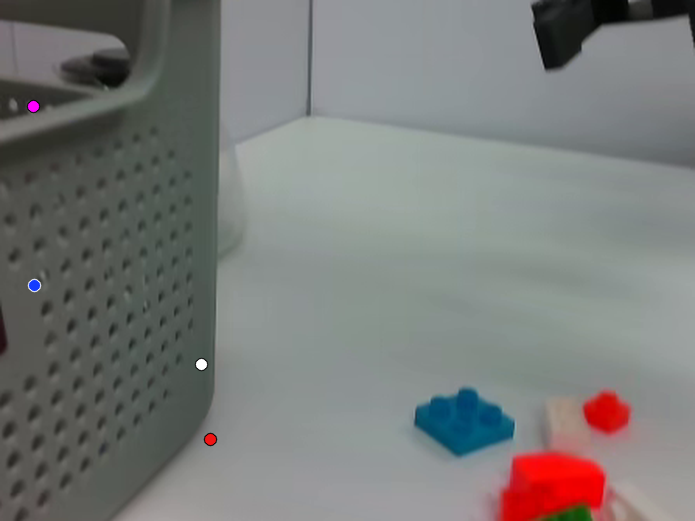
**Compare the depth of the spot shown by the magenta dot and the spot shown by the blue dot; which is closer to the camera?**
the spot shown by the blue dot

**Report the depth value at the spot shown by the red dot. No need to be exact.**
0.40 m

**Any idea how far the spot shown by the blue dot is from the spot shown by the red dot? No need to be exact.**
0.15 m

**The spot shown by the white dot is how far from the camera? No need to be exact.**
0.39 m

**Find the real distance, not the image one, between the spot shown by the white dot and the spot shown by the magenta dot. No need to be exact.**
0.15 m

